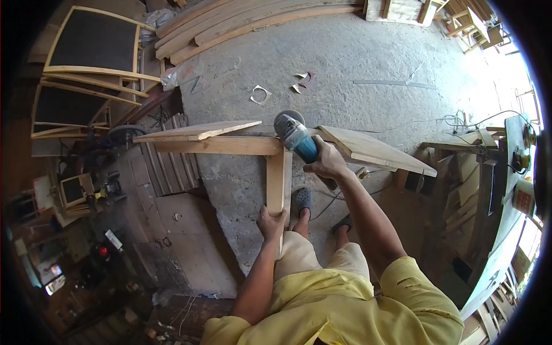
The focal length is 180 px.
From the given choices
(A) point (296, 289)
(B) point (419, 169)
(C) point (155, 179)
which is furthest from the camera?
(C) point (155, 179)

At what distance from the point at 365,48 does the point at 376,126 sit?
61.6 cm

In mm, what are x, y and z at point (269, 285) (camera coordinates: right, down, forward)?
(-16, 284, 398)

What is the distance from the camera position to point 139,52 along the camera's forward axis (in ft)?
3.61

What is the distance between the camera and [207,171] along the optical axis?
1.25 meters

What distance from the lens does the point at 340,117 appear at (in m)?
1.07

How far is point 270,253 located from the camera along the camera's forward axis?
18.81 inches

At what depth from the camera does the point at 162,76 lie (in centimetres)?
108.5

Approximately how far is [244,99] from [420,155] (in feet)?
4.53

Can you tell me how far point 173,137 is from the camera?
1.377ft

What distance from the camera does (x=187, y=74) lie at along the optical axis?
114.4 centimetres

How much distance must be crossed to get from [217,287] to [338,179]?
2164mm

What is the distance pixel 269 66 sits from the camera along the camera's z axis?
3.540ft

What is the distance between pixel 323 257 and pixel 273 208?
995 millimetres

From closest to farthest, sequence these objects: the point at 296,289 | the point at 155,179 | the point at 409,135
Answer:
the point at 296,289
the point at 409,135
the point at 155,179

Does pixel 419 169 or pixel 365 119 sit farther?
pixel 365 119

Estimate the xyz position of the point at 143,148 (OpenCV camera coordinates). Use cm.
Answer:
(-140.3, -28.7, 151.5)

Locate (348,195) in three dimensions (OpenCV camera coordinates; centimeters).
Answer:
(16.2, 4.5, 37.2)

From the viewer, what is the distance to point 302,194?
3.801 feet

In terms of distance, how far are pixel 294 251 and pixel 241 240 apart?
0.81 metres

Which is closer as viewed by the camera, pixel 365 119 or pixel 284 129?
pixel 284 129

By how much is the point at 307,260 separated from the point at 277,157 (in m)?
0.40

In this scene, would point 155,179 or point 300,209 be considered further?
point 155,179
